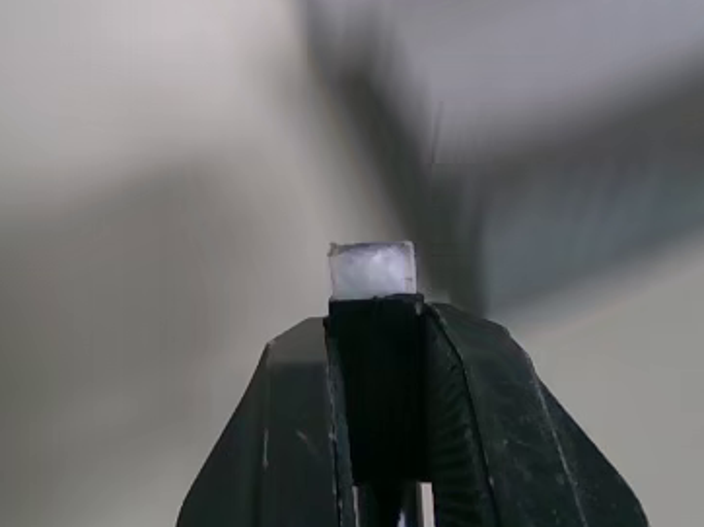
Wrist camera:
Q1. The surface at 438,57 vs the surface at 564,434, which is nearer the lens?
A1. Going with the surface at 564,434.

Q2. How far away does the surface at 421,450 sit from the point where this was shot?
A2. About 3.6 inches.

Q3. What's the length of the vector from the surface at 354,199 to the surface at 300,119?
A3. 0.7 inches

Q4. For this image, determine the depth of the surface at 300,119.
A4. Maybe 5.8 inches.

